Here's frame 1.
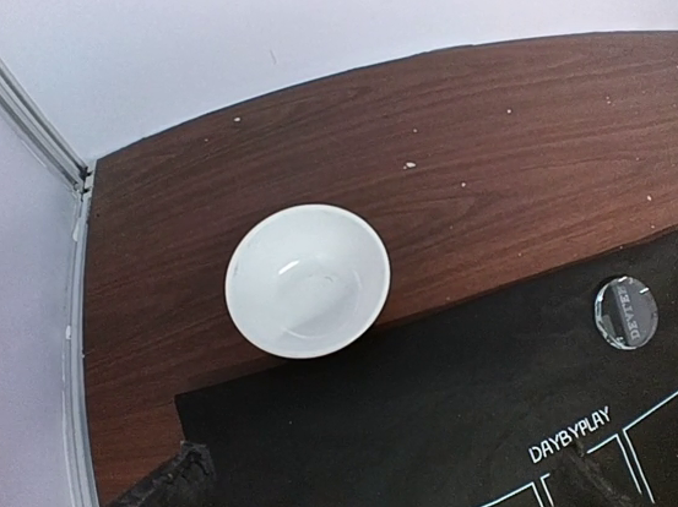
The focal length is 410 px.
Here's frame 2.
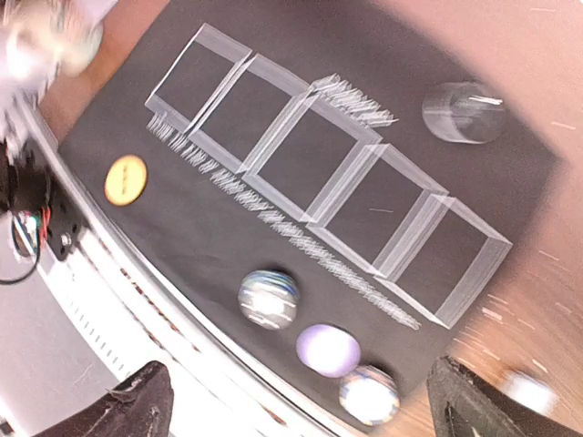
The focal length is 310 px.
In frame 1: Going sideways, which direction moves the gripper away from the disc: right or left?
left
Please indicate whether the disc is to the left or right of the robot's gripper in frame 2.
left
